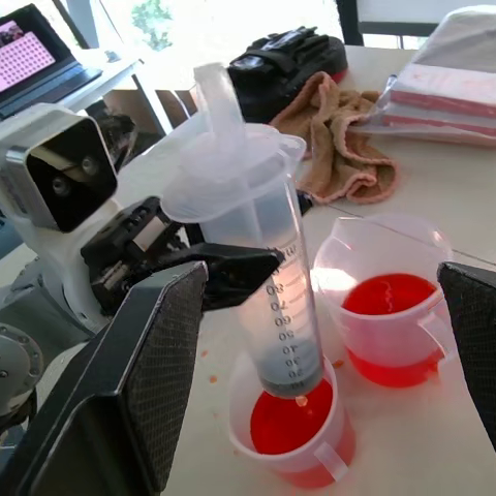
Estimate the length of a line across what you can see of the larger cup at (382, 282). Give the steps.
Actual size ≈ 13.2 cm
Edges: (380, 215), (386, 384)
Apparent size = √((386 − 380)² + (384 − 215)²) = 169 px
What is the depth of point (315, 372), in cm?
21.7
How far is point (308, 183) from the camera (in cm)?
53.2
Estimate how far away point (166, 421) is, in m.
0.07
